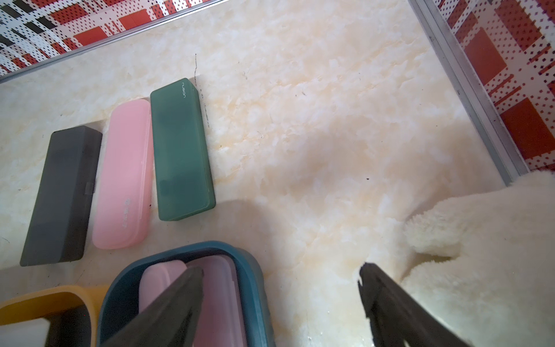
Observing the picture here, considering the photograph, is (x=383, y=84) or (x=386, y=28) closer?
(x=383, y=84)

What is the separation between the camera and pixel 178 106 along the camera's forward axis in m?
0.30

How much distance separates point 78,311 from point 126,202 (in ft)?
0.43

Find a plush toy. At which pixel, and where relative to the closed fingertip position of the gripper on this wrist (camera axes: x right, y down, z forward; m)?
[480,255], offset (0.144, 0.007, 0.049)

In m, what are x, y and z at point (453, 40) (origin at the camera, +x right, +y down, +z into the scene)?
(0.265, -0.186, 0.295)

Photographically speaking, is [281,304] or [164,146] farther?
[164,146]

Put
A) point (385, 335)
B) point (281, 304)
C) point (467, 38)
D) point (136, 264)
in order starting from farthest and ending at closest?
point (467, 38), point (281, 304), point (136, 264), point (385, 335)

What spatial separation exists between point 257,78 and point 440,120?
0.27 metres

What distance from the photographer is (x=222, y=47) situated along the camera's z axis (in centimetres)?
35.6

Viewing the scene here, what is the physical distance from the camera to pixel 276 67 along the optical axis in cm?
32.2

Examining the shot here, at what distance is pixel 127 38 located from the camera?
41.4 cm

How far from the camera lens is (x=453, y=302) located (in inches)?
5.55

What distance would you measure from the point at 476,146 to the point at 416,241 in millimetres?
142

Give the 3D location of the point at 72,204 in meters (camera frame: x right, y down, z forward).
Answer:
(-0.312, 0.047, 0.294)

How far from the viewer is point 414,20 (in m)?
0.30

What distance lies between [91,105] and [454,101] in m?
0.61

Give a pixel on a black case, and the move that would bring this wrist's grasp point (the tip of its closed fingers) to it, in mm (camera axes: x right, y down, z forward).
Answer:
(62, 195), offset (-339, -16, 205)

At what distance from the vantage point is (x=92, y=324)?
0.20m

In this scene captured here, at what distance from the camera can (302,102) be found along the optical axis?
0.972 feet
